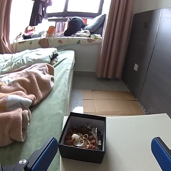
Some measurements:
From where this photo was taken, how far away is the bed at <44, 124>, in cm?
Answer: 32.8 centimetres
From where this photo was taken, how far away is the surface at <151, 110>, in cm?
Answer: 96.7 centimetres
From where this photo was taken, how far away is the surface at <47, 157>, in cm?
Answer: 7.8 centimetres
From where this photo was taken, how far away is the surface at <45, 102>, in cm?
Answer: 43.7 centimetres
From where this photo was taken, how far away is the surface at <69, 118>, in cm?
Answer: 29.6 centimetres
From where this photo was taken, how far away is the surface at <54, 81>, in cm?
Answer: 61.8 centimetres
